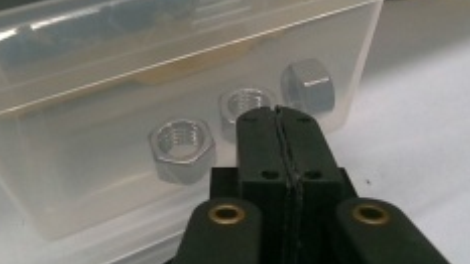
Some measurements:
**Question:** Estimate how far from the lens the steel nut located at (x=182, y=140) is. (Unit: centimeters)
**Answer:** 14.6 cm

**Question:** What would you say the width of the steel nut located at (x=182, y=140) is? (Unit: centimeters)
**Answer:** 2.1 cm

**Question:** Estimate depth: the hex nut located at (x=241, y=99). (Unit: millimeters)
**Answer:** 142 mm

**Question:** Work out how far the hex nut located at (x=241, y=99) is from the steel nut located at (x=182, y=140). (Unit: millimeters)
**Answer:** 24 mm

